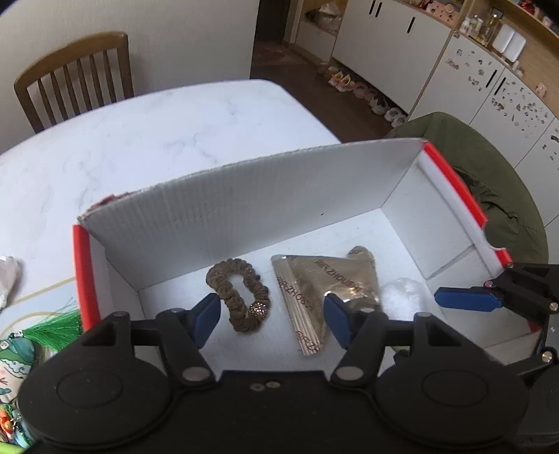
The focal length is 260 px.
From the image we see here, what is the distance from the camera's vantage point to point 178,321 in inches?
3.53

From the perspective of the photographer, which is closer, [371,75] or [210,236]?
[210,236]

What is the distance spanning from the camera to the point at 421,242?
0.24 m

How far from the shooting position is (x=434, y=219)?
0.22m

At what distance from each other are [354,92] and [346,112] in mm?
361

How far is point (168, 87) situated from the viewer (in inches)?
36.72

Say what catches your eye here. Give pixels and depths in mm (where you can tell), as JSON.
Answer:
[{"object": "whole brown scrunchie", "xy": [239, 295], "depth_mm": 212}, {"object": "box", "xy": [245, 199], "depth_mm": 171}, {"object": "foil packet", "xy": [325, 290]}]

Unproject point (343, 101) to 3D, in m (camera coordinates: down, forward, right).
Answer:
(-1.108, 1.844, 0.555)

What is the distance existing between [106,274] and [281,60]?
264.9 cm

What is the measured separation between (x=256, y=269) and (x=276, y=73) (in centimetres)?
223.5

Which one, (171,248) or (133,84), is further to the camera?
(133,84)

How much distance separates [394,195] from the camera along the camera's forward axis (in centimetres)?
26.1

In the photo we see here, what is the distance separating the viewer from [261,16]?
195.4 cm

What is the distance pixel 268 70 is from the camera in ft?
6.37

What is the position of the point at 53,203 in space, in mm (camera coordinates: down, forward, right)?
(-42, 227, -265)

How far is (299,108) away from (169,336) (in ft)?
1.27

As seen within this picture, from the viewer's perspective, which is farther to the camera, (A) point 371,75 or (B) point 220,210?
(A) point 371,75

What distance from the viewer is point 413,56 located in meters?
1.29
